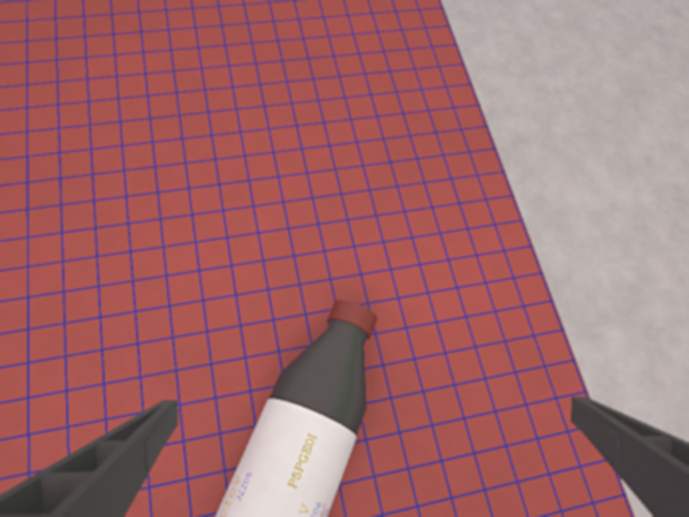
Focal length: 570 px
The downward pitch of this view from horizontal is 66°.
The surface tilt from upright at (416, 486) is 90°.
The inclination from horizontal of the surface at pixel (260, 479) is 27°.
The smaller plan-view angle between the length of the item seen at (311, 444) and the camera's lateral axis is 68°.
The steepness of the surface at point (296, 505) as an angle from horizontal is 21°.
